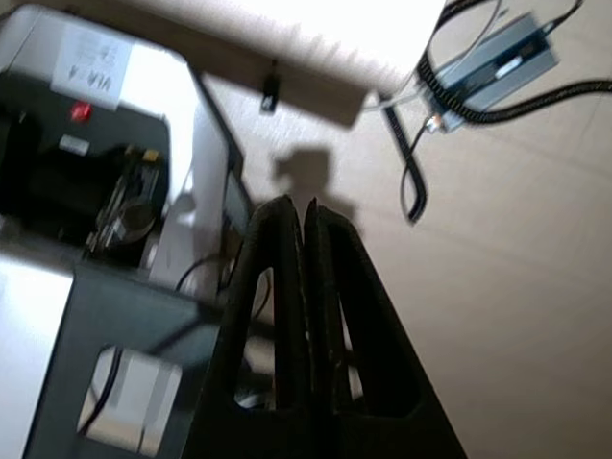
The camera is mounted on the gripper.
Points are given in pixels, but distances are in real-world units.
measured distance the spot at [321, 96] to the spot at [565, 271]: 2 feet
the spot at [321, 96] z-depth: 4 feet
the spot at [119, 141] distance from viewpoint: 3 feet
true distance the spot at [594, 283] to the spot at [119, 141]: 3 feet
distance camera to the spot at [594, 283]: 4 feet
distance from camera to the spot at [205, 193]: 3 feet
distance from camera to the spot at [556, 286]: 4 feet
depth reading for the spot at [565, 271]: 4 feet
